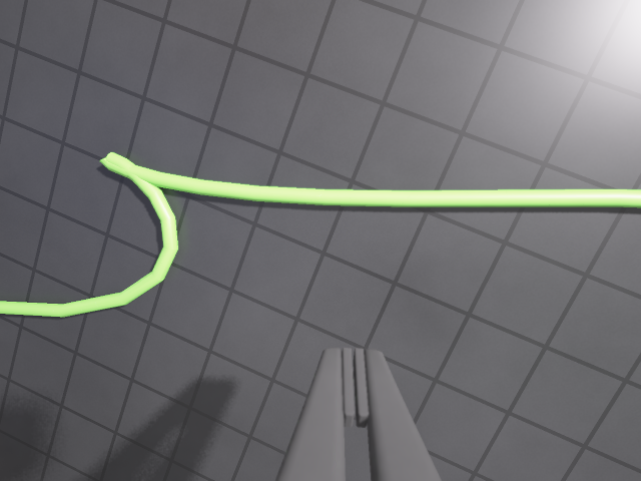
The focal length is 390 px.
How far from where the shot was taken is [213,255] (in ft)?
0.60

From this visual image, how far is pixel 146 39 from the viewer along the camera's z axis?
6.77 inches

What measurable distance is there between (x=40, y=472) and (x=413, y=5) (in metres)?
0.30

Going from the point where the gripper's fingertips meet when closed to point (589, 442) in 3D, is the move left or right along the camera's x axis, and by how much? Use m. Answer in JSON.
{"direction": "right", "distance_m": 0.105}

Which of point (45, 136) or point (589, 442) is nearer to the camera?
point (589, 442)

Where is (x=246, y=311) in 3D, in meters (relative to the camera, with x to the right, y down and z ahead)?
(-0.034, 0.033, 0.185)

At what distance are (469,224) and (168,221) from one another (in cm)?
13.0

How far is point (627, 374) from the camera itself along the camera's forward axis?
0.526 ft

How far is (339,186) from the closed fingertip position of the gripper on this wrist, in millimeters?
79

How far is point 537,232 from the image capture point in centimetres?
15.8

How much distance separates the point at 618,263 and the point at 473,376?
0.07 m

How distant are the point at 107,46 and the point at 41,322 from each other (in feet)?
0.46

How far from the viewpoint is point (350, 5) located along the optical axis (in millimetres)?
156

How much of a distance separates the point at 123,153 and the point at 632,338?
231mm

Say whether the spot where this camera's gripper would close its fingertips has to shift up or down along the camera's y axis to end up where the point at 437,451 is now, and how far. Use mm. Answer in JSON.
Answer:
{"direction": "down", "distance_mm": 64}

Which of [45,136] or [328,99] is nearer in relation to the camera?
[328,99]

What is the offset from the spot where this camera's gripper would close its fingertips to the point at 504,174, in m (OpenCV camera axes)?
(0.064, -0.058, 0.046)

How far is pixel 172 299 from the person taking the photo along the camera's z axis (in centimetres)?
19.0

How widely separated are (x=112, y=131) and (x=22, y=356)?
0.13 meters

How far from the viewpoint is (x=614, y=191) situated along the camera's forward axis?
14.6cm

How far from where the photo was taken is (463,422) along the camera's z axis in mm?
175

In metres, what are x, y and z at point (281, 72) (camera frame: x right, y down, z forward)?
(-0.016, -0.070, 0.164)

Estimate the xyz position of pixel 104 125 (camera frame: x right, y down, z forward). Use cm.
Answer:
(-9.9, -5.3, 18.2)

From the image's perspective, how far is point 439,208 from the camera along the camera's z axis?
162 mm
